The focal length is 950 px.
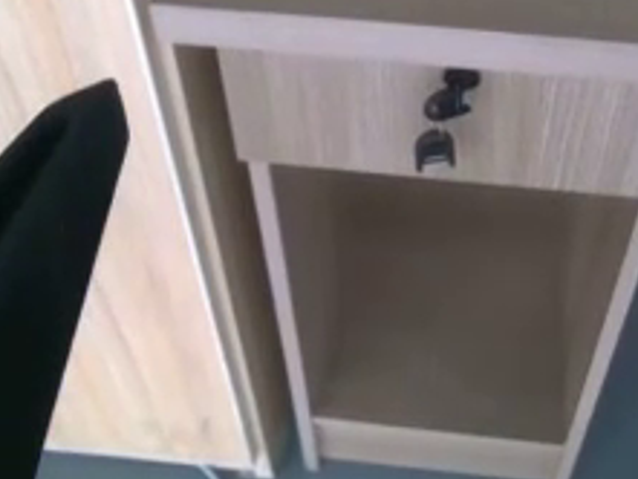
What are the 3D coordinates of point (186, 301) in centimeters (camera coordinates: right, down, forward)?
(-9.9, 4.6, 73.1)

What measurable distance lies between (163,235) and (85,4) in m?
0.202

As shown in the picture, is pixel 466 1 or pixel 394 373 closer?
pixel 466 1

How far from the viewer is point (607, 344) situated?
754mm

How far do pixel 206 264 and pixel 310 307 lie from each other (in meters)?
0.168

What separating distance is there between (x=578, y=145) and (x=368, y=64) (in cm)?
14.0

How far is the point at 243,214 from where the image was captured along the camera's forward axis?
733 millimetres

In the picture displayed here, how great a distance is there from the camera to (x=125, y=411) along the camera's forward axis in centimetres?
89.0

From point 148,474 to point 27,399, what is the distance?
38.07 inches

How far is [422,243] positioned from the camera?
3.398 feet

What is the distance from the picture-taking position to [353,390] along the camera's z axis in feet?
3.135

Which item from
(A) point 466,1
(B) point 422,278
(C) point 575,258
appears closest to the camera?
(A) point 466,1

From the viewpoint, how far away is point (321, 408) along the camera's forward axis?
3.114ft

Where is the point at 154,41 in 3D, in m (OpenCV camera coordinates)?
(-0.093, -0.112, 0.535)

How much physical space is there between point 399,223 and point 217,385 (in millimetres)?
313

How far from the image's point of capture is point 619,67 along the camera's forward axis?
483 mm

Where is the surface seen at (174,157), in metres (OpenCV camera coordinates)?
(-0.090, -0.052, 0.600)

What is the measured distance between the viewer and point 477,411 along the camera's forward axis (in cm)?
94.2

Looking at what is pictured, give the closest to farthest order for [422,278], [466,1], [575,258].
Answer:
[466,1] → [575,258] → [422,278]

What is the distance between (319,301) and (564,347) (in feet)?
0.872

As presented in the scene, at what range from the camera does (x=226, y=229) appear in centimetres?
70.6

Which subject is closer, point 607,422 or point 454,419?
point 454,419
